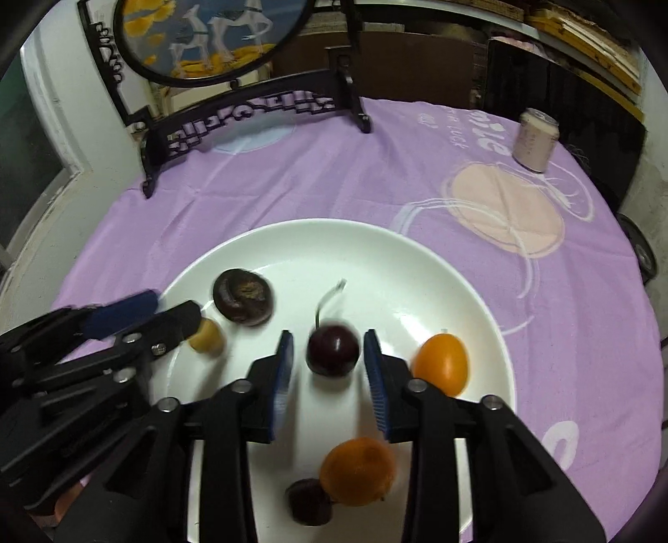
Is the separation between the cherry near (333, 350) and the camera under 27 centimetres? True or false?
True.
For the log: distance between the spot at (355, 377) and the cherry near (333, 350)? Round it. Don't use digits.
Six centimetres.
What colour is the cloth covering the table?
The cloth is light purple.
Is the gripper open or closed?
Open, around the stemmed fruit
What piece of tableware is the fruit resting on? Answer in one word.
Plate
